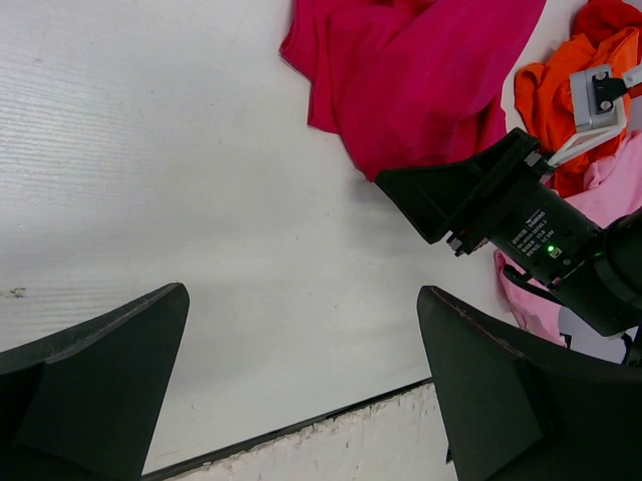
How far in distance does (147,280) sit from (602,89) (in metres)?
0.318

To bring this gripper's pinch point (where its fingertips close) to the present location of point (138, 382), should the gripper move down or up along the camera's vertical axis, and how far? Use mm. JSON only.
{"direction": "down", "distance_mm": 22}

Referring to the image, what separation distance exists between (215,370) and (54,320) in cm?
11.7

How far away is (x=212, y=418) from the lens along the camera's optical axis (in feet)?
0.997

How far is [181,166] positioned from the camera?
0.268 metres

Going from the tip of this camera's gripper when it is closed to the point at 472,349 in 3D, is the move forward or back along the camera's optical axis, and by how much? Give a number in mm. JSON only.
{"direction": "back", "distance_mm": 50}

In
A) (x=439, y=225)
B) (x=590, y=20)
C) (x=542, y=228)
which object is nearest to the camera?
(x=542, y=228)

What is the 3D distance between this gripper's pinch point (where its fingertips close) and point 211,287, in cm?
16.1

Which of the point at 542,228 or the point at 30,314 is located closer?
the point at 30,314

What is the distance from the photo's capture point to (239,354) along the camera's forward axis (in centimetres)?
31.3

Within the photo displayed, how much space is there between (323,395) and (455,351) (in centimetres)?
29.0

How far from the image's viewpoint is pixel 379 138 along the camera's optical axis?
0.345 metres

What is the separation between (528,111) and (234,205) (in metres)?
0.480

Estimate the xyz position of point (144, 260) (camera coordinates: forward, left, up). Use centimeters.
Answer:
(26.0, 11.4, -0.9)

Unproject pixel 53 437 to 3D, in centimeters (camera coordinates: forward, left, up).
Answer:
(7.4, 5.0, -3.7)

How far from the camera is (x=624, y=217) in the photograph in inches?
9.20

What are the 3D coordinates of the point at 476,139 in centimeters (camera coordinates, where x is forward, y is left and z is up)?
(43.4, -17.8, 11.9)

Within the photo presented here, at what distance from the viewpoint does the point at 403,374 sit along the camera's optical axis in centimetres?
45.3

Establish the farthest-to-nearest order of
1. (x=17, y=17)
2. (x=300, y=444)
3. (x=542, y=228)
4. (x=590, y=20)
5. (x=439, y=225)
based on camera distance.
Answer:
(x=590, y=20) → (x=300, y=444) → (x=439, y=225) → (x=542, y=228) → (x=17, y=17)

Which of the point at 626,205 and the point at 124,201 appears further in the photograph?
the point at 626,205

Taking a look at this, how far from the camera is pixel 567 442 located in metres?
0.066

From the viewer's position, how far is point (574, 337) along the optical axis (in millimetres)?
767

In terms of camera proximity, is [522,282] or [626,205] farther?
[626,205]

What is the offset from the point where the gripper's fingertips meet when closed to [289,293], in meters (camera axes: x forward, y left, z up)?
(0.188, 0.018, -0.023)

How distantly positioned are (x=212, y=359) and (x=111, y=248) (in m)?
0.111

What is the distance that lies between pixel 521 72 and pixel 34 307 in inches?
24.12

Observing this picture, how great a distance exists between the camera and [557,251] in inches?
10.33
